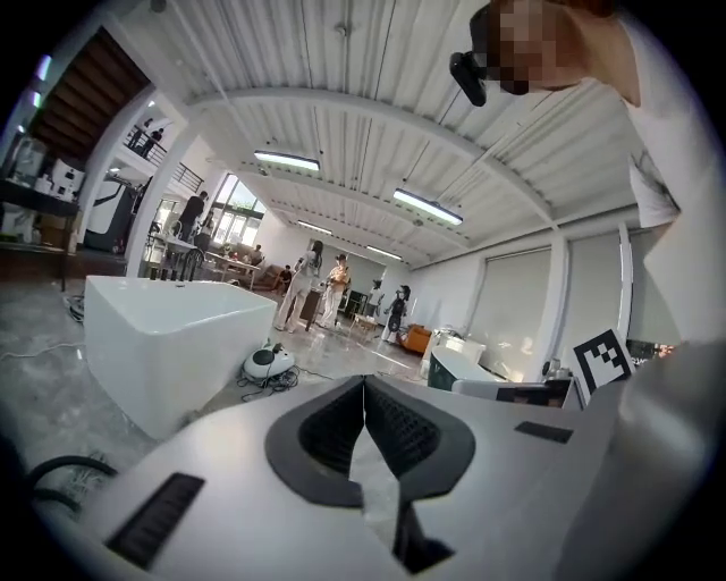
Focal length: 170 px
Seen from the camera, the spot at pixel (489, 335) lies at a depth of 8.4 feet.
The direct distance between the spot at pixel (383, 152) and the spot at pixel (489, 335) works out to 11.0 feet.
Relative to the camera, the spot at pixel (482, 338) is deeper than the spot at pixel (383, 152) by 2.4 feet.
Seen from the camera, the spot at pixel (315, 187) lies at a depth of 9.9 feet.
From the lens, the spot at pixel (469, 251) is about 11.3 feet away.
